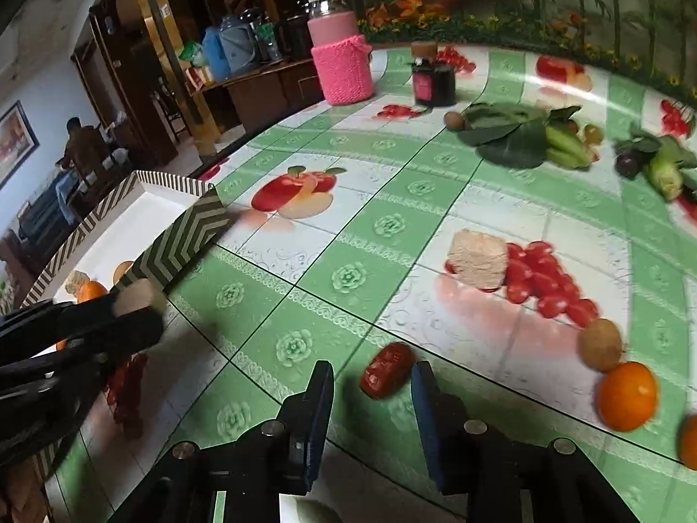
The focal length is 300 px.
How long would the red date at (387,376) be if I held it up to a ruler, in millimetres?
28 mm
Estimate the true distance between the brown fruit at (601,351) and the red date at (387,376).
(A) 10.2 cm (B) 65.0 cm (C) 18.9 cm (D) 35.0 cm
(A)
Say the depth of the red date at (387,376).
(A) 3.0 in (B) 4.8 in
(B)
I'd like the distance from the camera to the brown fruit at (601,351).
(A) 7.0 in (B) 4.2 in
(B)
